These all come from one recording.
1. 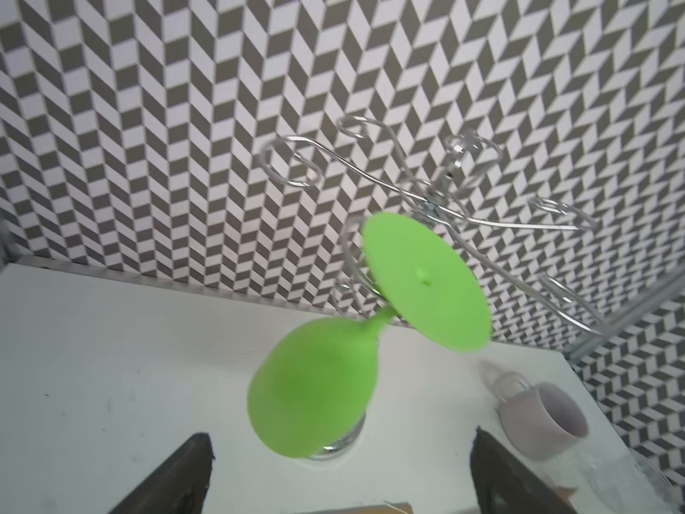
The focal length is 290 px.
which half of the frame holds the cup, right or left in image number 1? Right
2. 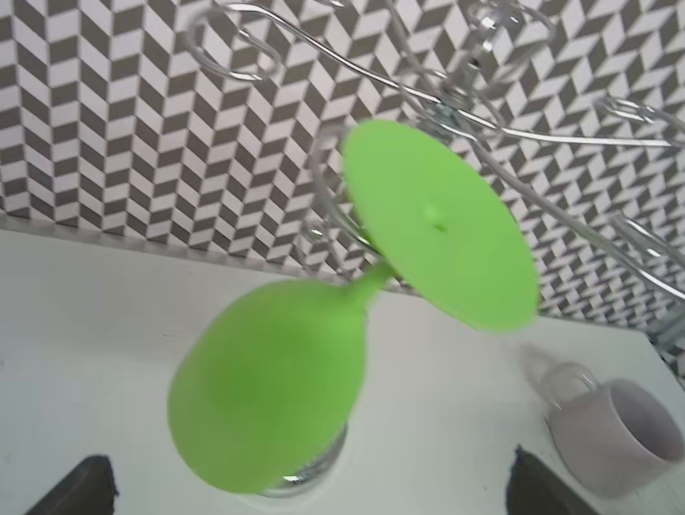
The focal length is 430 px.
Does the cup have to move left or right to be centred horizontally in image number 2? Left
